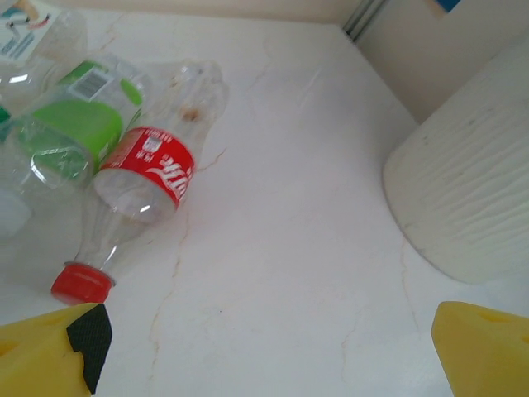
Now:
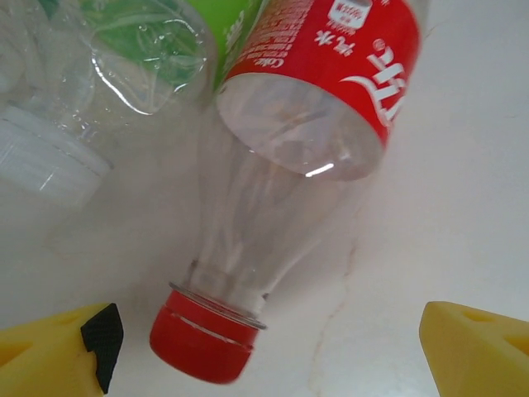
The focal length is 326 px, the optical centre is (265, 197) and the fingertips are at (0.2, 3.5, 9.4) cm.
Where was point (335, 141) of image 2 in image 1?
[147, 196]
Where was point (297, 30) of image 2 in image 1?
[129, 151]
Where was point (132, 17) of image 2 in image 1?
[51, 147]
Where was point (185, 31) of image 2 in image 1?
[77, 152]
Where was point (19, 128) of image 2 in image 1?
out of view
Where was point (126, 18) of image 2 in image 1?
[47, 147]
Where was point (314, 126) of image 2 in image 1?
[138, 190]
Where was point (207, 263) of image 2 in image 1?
[85, 252]
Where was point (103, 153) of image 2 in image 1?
[30, 205]
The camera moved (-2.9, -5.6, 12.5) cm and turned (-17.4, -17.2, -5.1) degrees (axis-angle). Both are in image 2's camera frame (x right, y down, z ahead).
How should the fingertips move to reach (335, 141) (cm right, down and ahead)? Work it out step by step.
Same point in image 1: (147, 196)
Lens distortion: small
With the camera's turn undone = (147, 196) rotated by (17.4, 17.2, 5.1) degrees = (252, 90)
Shift in x = 252 - 335 = -83 px
Pixels from centre = 252 - 265 = -13 px
Depth = (focal length × move right - pixels from centre × move ahead) / shift = (326 × (-2.9) - (-13) × 12.5) / (-83) = (-945.4 - (-162.5)) / (-83) = -782.9 / (-83) = 9.4 cm
Right of the camera = (x - centre x) × depth / focal length = (335 - 265) × 9.4 / 326 = 2.0 cm
Down from the camera = (y - centre y) × depth / focal length = (141 - 197) × 9.4 / 326 = -1.6 cm
Offset = (right, down, depth) - fingertips = (2.0, -1.6, 9.4) - (0.2, 3.5, 9.4) = (1.8, -5.1, 0.0) cm
Would the fingertips close on that exact spot? no
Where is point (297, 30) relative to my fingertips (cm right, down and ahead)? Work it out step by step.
Same point in image 1: (129, 151)
Lens distortion: small
With the camera's turn undone = (129, 151) rotated by (17.4, 17.2, 5.1) degrees = (236, 41)
Shift in x = 236 - 297 = -61 px
Pixels from centre = 236 - 265 = -29 px
Depth = (focal length × move right - pixels from centre × move ahead) / shift = (326 × (-2.9) - (-29) × 12.5) / (-61) = (-945.4 - (-362.5)) / (-61) = -582.9 / (-61) = 9.6 cm
Right of the camera = (x - centre x) × depth / focal length = (297 - 265) × 9.6 / 326 = 0.9 cm
Down from the camera = (y - centre y) × depth / focal length = (30 - 197) × 9.6 / 326 = -4.9 cm
Offset = (right, down, depth) - fingertips = (0.9, -4.9, 9.6) - (0.2, 3.5, 9.4) = (0.7, -8.4, 0.2) cm
Would the fingertips close on that exact spot? no
